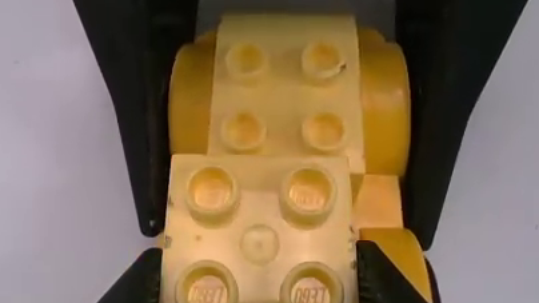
depth to the small yellow plastic block seen at column 259, row 299 - 8cm
